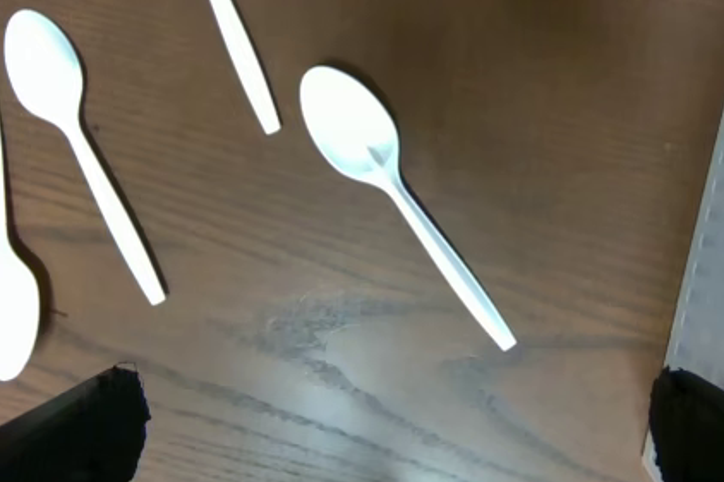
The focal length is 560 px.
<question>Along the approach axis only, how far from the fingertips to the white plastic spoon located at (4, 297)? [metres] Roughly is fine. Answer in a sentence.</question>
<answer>In the pointing direction, the distance still to close between the jaws and the white plastic spoon located at (4, 297) is 0.16 metres.</answer>
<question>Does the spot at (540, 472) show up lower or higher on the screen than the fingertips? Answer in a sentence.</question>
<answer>The spot at (540, 472) is lower in the shot.</answer>
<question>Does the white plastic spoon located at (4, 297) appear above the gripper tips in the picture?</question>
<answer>Yes.</answer>
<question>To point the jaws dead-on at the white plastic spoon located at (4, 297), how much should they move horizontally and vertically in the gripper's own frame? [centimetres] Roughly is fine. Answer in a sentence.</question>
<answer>In the end effector's frame, pointing the fingers straight at the white plastic spoon located at (4, 297) calls for a shift of 20 centimetres left and 10 centimetres down.</answer>
